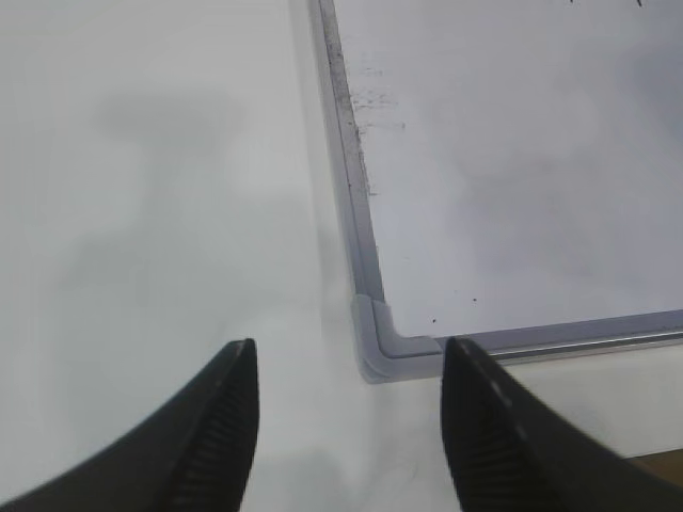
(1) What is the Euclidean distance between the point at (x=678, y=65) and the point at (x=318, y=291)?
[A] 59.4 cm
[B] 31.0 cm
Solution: B
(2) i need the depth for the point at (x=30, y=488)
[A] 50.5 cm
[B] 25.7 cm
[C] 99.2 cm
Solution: B
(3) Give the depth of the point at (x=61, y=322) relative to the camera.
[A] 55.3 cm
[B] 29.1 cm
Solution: B
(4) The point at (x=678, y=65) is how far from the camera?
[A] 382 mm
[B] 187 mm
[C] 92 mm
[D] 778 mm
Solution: A
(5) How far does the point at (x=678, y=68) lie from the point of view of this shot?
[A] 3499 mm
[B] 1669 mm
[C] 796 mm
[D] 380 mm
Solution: D
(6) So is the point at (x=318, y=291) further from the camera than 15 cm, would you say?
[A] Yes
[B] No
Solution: A
